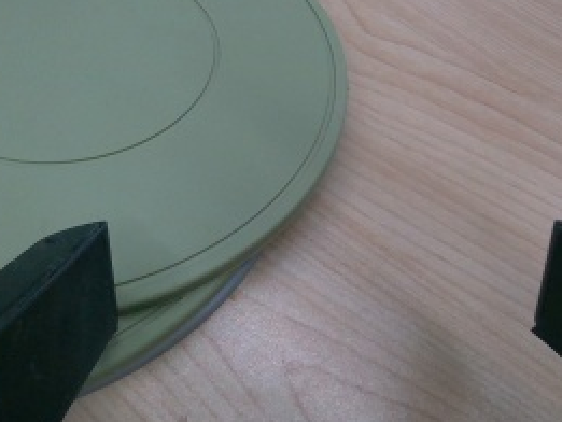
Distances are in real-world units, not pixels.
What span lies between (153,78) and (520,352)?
0.388 ft

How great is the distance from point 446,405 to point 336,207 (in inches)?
2.27

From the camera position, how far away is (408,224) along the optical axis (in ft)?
0.44

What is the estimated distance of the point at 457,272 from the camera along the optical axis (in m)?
0.13

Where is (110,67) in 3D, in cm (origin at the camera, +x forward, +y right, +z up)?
(12.4, -4.5, 3.8)

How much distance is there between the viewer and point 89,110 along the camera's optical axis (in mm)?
113

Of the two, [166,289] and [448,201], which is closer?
[166,289]

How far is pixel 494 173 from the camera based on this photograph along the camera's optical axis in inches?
5.83

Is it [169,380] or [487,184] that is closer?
[169,380]

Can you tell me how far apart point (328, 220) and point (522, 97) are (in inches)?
3.67

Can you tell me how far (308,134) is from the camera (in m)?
0.12

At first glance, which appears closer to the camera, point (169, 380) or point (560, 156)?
point (169, 380)

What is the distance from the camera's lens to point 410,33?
0.18 m

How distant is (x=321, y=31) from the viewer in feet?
0.48

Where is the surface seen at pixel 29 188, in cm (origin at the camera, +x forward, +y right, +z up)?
(9.9, -5.3, 0.5)

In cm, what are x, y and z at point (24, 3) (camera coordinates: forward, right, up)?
(13.6, -7.5, 6.1)

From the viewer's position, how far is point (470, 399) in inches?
4.38

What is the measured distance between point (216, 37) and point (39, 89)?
51 mm

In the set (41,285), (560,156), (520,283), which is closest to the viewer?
(41,285)

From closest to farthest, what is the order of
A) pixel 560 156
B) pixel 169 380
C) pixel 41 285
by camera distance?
pixel 41 285 → pixel 169 380 → pixel 560 156

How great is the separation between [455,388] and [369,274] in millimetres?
34

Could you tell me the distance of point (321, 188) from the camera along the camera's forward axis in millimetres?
137

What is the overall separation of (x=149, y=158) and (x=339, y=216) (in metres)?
0.06
